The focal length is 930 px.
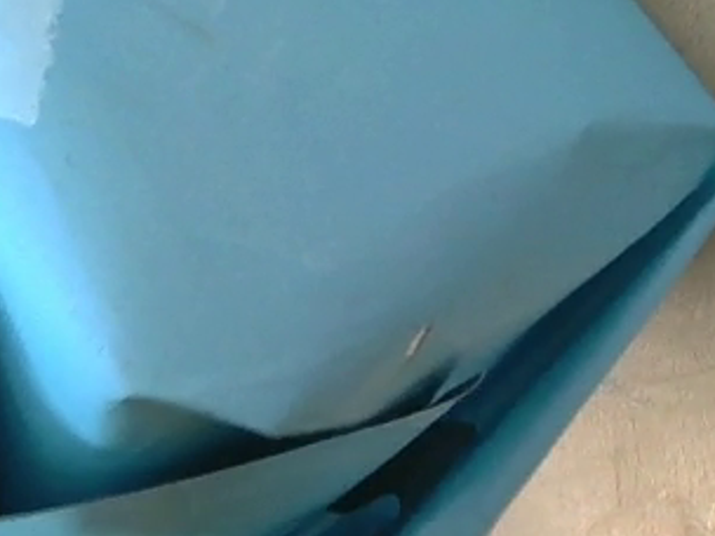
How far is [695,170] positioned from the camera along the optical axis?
0.095m

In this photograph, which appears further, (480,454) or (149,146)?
(480,454)

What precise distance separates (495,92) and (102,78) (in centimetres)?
3.5

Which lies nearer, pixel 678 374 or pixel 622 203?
pixel 622 203

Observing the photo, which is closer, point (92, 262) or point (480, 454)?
point (92, 262)

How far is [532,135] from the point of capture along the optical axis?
0.086 metres

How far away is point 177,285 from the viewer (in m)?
0.077

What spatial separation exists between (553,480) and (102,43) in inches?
3.89

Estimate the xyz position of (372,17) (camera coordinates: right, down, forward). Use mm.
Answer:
(2, -23, 87)

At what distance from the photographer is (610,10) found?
9.5cm

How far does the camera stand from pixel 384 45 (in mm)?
87

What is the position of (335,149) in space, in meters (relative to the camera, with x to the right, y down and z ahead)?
(-0.002, -0.010, 0.082)

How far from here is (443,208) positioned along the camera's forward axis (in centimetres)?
8.3

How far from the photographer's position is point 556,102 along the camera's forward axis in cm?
8.8

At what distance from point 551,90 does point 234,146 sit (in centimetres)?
3.1

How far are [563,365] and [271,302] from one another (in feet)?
0.121

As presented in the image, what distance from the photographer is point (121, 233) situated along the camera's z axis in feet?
0.252

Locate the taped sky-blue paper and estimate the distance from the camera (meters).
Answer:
[356,76], 0.085 meters
